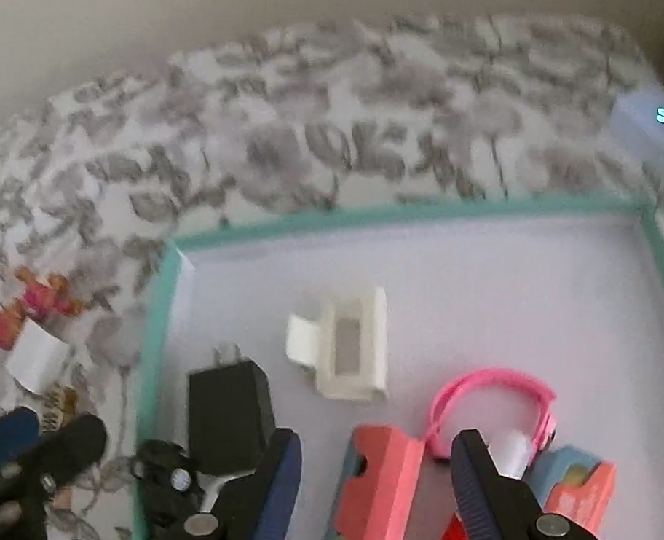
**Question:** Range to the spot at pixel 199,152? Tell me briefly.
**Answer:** Looking through the camera, the spot at pixel 199,152 is about 325 mm away.

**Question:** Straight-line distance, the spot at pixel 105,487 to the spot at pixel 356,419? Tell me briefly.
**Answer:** The spot at pixel 105,487 and the spot at pixel 356,419 are 159 mm apart.

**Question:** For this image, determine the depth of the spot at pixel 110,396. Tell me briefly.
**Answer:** Measured from the camera, the spot at pixel 110,396 is 249 mm away.

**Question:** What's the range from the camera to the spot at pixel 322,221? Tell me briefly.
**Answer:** In camera coordinates, the spot at pixel 322,221 has a depth of 248 mm.

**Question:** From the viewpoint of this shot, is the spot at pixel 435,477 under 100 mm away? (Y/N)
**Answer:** N.

